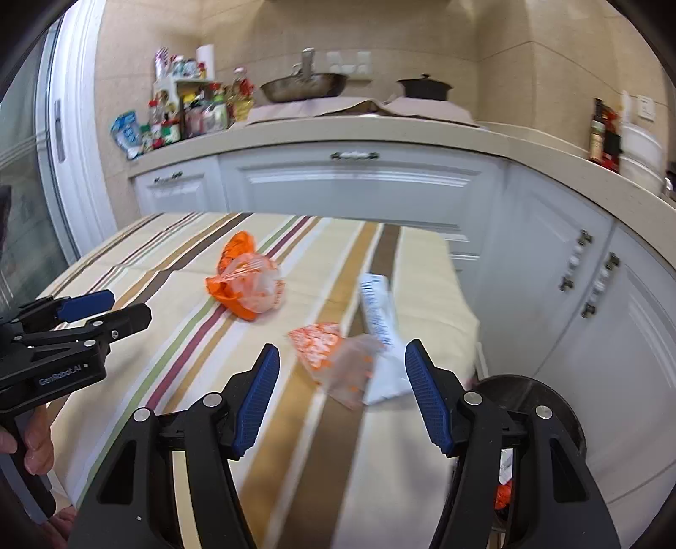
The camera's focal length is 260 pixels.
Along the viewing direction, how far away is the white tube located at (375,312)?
~7.7 inches
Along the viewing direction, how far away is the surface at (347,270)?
~12.0 inches
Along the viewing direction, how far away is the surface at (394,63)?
~31.8 inches
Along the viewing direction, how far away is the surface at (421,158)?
~22.6 inches
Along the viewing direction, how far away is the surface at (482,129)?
~21.0 inches
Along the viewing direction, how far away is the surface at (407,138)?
~21.2 inches
